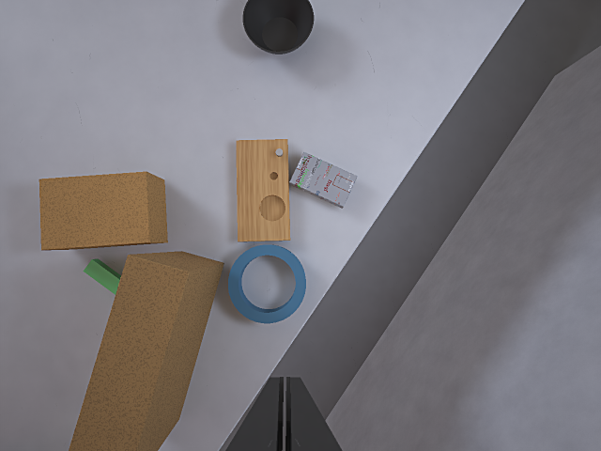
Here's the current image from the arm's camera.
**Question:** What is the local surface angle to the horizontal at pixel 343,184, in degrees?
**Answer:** About 0°

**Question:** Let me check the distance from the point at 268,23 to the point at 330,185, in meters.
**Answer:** About 0.256 metres

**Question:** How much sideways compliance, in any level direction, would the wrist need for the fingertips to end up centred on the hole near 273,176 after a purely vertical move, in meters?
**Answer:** About 0.148 metres

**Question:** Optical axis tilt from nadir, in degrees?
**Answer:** About 3°

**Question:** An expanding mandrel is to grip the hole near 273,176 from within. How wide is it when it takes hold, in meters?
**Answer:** About 0.011 metres

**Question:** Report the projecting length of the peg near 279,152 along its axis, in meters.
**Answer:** About 0.008 metres

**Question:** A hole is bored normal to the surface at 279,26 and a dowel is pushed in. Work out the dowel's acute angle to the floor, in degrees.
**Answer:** About 90°

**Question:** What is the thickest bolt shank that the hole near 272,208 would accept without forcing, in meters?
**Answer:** About 0.036 metres

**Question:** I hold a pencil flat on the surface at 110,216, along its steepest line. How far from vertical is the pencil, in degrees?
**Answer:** About 90°

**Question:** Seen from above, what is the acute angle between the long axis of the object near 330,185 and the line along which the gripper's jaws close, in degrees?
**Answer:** About 24°

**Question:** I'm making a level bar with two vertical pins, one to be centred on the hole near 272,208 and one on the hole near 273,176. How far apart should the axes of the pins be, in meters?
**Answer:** About 0.045 metres

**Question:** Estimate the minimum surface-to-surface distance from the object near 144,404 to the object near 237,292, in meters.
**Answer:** About 0.015 metres

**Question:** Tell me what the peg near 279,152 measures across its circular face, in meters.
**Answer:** About 0.010 metres

